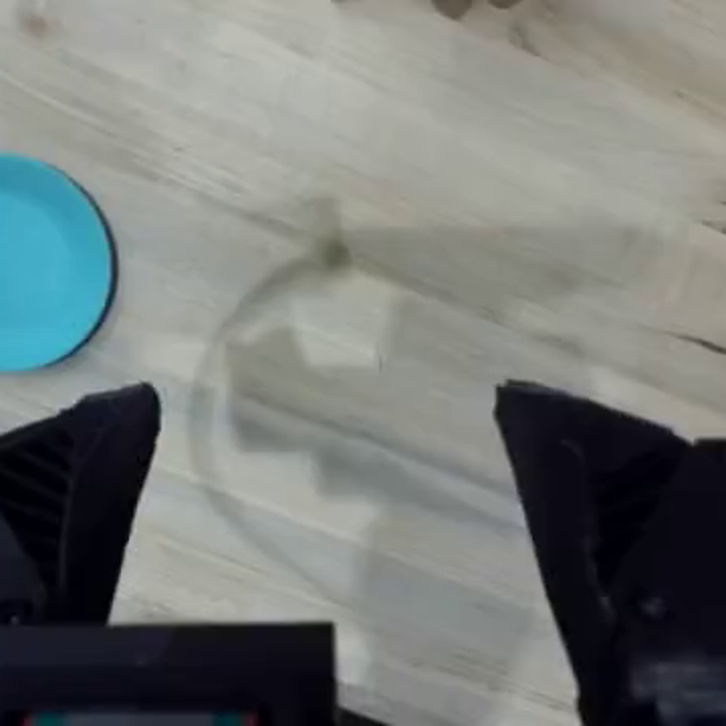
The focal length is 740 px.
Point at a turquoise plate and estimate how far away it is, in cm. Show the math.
Pixel: (3, 263)
Endpoints: (3, 156), (3, 370)
Span in pixels = 370 - 156 = 214 px
Physical span: about 11.2 cm
Depth = focal length * physical span / span in pixels = 740 * 11.2 / 214 = 38.7 cm
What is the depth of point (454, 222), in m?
0.396
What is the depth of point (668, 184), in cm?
39.5
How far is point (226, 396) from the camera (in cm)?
40.8
